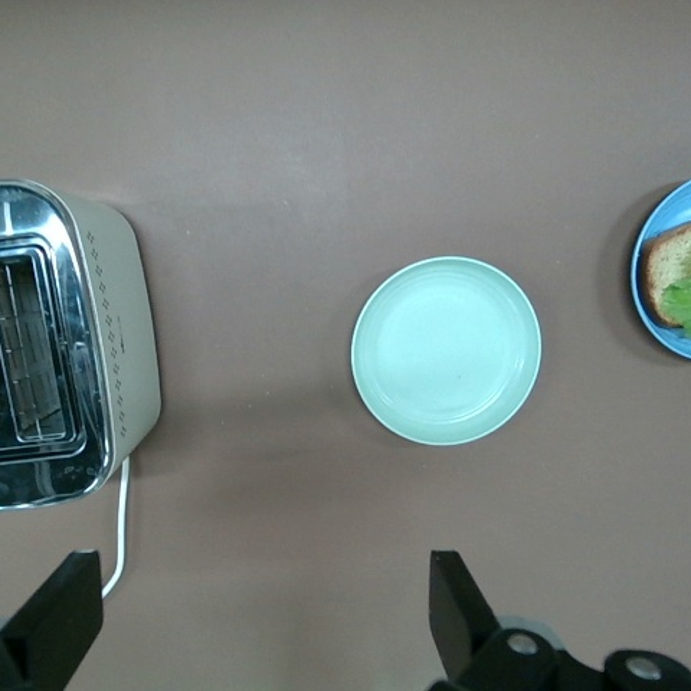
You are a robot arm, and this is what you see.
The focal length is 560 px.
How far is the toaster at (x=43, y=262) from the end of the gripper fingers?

32.4 cm.

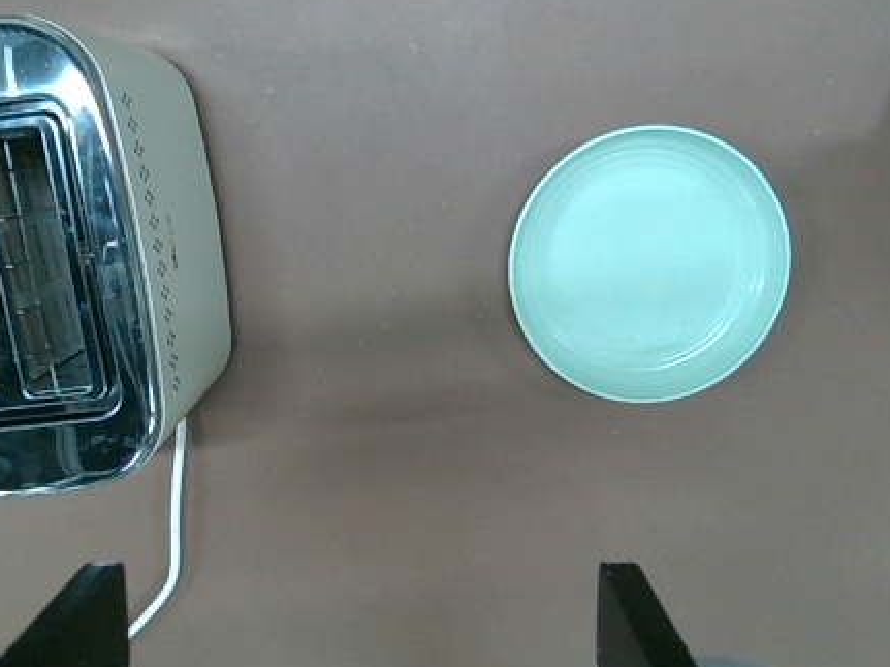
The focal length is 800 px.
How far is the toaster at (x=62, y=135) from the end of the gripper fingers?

31.3 cm.

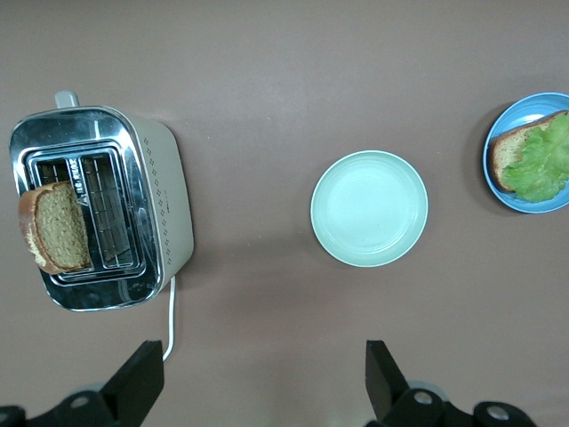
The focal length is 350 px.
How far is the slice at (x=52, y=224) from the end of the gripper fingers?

34.5 cm.

